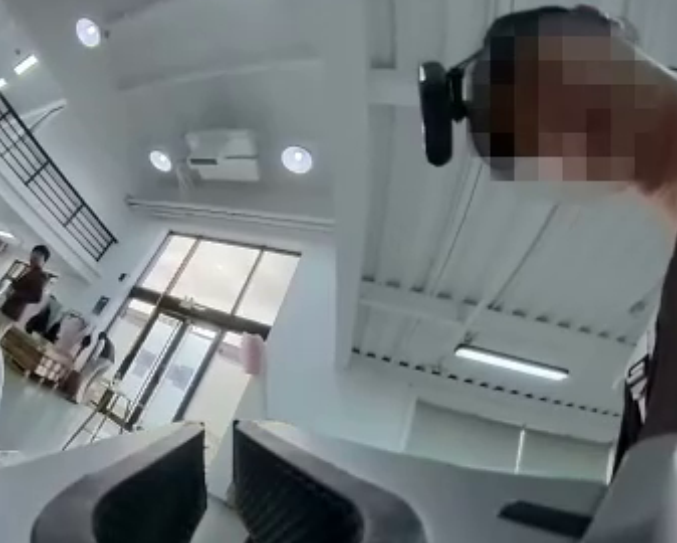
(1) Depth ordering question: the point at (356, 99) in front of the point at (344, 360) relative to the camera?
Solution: Yes
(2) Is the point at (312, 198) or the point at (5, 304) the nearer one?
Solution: The point at (5, 304)
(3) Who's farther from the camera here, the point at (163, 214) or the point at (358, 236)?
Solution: The point at (163, 214)
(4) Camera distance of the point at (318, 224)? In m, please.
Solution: 5.79 m
